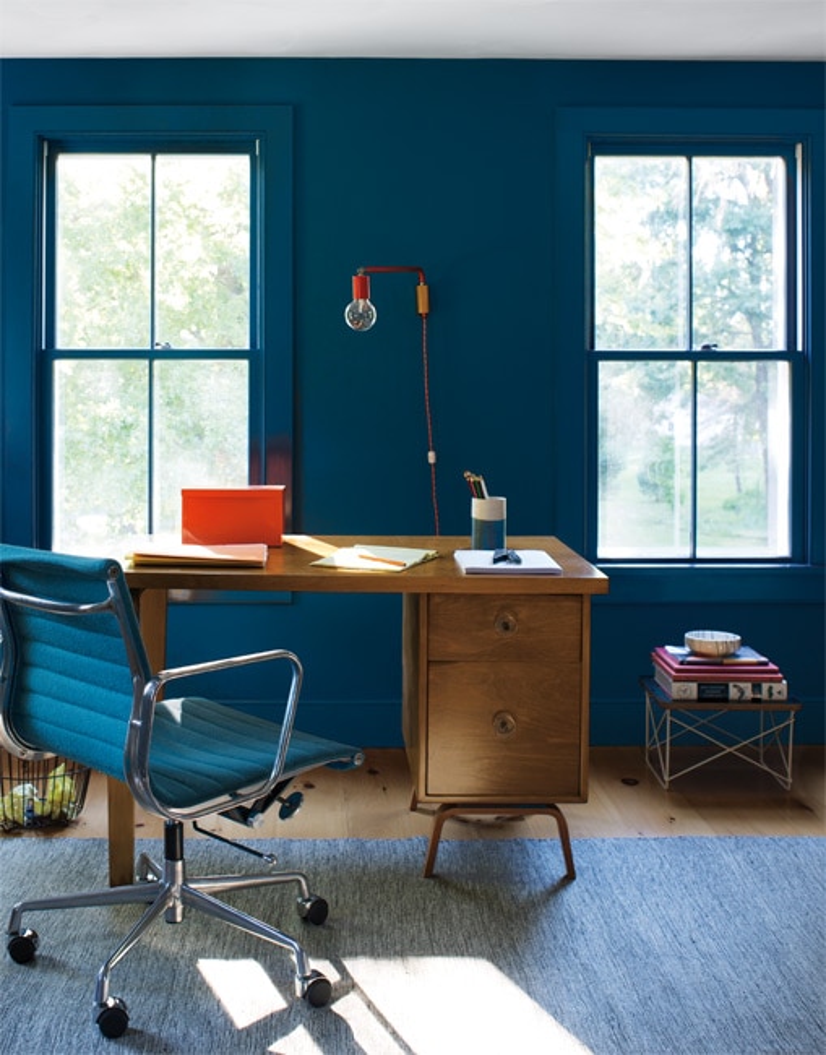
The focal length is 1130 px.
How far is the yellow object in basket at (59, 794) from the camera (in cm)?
318.0
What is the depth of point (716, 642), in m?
3.553
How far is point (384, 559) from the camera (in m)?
2.752
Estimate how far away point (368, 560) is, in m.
2.812
